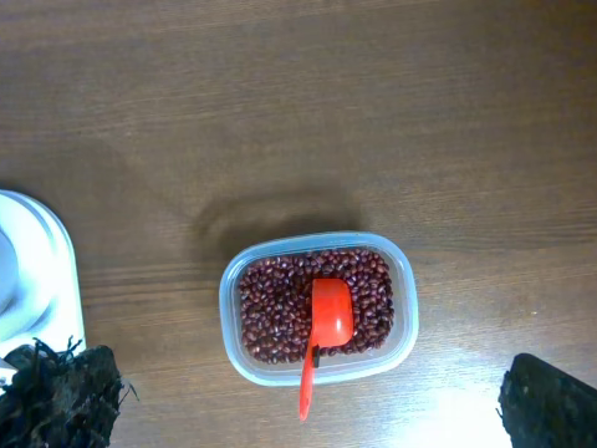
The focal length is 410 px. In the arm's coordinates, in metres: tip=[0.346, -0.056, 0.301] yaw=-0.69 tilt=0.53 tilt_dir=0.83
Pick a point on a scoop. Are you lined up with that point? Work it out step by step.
Scoop: at (332, 303)
Spot straight below the gripper: (308, 293)
Error right in the picture ≈ 0.019 m
Error up in the picture ≈ -0.006 m
Picture right, in the arm's axes = (cos(yaw), sin(yaw)) = (cos(-0.69), sin(-0.69)) = (0.771, -0.637)
Picture up, in the arm's axes = (-sin(yaw), cos(yaw)) = (0.637, 0.771)
Move = error right × picture right + error up × picture up = 0.019 × (0.771, -0.637) + (-0.006) × (0.637, 0.771) = (0.011, -0.017) m
New position = tip + move = (0.346, -0.056) + (0.011, -0.017) = (0.357, -0.073) m
Distance to move = √(0.011² + (-0.017)²) = 0.02025 m
Lined up (within 0.02 m)? 0.02025 ≥ 0.02, so no
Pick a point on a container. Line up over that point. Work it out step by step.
Container: at (342, 367)
Spot straight below the gripper: (308, 293)
Error right in the picture ≈ 0.028 m
Error up in the picture ≈ -0.060 m
Picture right, in the arm's axes = (cos(yaw), sin(yaw)) = (cos(-0.69), sin(-0.69)) = (0.771, -0.637)
Picture up, in the arm's axes = (-sin(yaw), cos(yaw)) = (0.637, 0.771)
Move = error right × picture right + error up × picture up = 0.028 × (0.771, -0.637) + (-0.060) × (0.637, 0.771) = (-0.017, -0.064) m
New position = tip + move = (0.346, -0.056) + (-0.017, -0.064) = (0.329, -0.120) m
Distance to move = √((-0.017)² + (-0.064)²) = 0.066 m
Lined up to begin with (within 0.02 m)? 0.066 ≥ 0.02, so no
